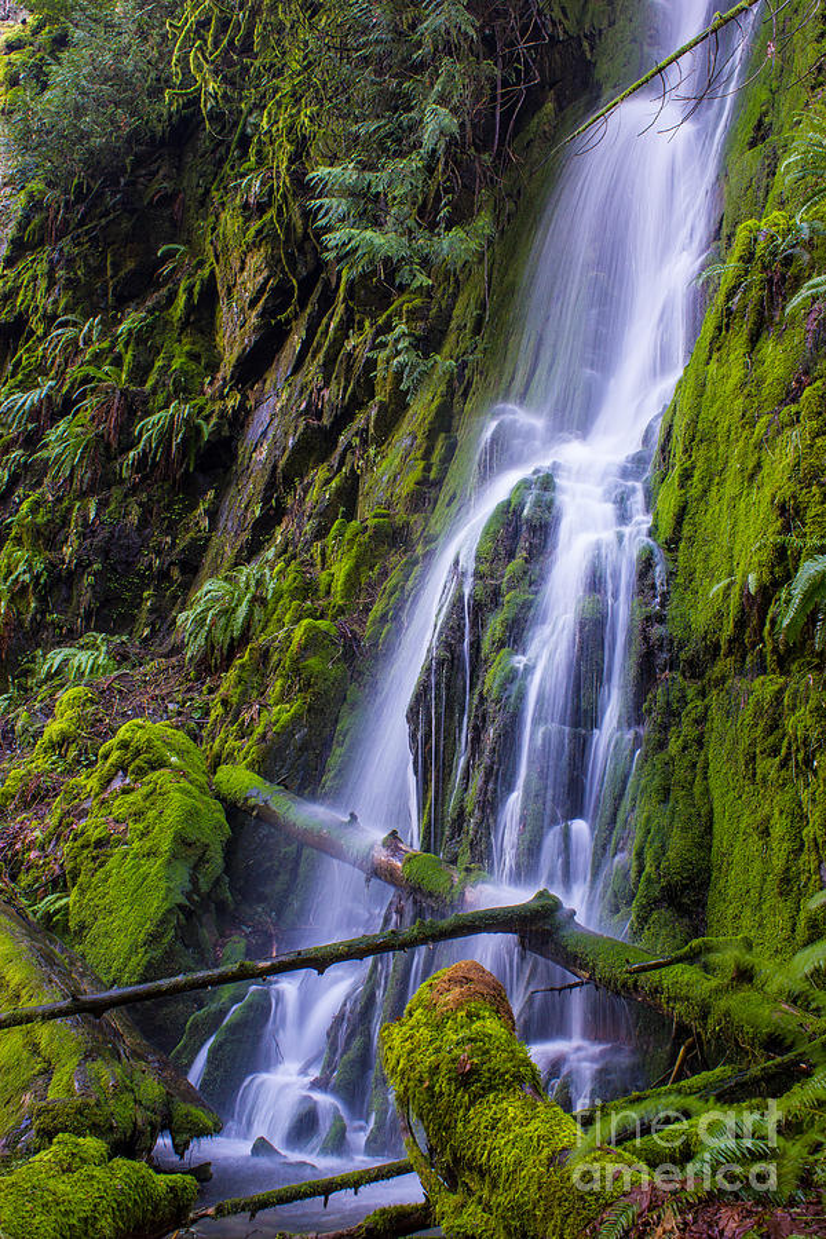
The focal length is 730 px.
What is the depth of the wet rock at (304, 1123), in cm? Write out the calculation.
Opposite edges: (315, 1100), (292, 1149)
Real size ≈ 33.1 cm
Apparent size = √((315 - 292)² + (1149 - 1100)²) = 54 px
Distance from the camera = focal length · real size / apparent size = 730 · 33.1 / 54 = 447.5 cm
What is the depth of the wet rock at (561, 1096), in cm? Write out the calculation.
Opposite edges: (566, 1074), (568, 1113)
Real size ≈ 18.5 cm
Apparent size = √((568 - 566)² + (1113 - 1074)²) = 39 px
Distance from the camera = focal length · real size / apparent size = 730 · 18.5 / 39 = 346.3 cm
